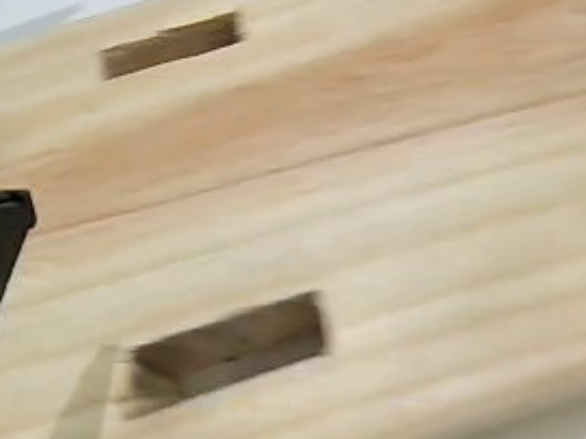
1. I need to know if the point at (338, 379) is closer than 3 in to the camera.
no
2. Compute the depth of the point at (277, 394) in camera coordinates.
4.7 in
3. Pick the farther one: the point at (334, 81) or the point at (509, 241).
the point at (334, 81)
